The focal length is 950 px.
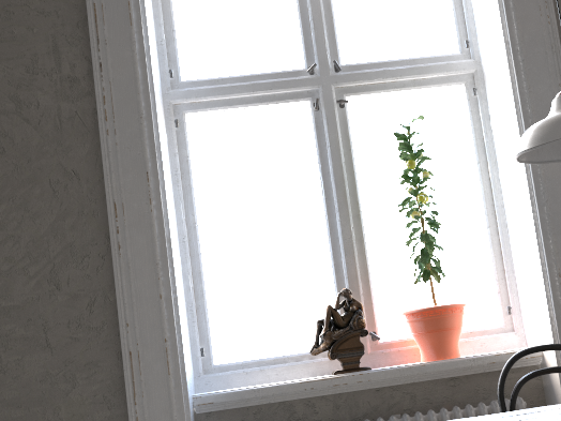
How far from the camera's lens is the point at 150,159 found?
3.50m

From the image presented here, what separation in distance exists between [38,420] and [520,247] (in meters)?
1.92

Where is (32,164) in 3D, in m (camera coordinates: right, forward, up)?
(-0.89, 3.51, 0.17)

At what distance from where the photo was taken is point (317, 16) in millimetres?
4013

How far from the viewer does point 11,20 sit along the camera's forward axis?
11.8 feet

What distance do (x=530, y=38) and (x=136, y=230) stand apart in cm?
166

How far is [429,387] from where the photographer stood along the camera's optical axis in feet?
11.9

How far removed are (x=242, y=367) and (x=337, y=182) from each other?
33.2 inches

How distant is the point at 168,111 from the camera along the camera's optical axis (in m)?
3.93

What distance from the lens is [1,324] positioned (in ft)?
11.2

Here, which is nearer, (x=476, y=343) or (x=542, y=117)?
(x=542, y=117)

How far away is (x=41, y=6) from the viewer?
3608 mm

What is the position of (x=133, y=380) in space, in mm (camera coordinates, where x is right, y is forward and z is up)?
(-511, 3359, -595)

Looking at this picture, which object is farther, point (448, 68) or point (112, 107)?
point (448, 68)

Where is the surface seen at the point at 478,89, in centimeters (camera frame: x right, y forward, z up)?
(84, 398, 51)

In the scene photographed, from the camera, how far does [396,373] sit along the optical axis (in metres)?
3.57

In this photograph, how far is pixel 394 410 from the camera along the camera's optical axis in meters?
3.60

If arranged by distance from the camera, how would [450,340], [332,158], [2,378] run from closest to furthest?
[2,378], [450,340], [332,158]

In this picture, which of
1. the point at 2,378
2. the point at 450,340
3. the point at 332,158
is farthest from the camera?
the point at 332,158

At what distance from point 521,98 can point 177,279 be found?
1467mm

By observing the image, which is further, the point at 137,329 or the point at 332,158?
the point at 332,158

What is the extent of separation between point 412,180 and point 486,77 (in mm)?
573

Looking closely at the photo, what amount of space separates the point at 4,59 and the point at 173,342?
1209 mm
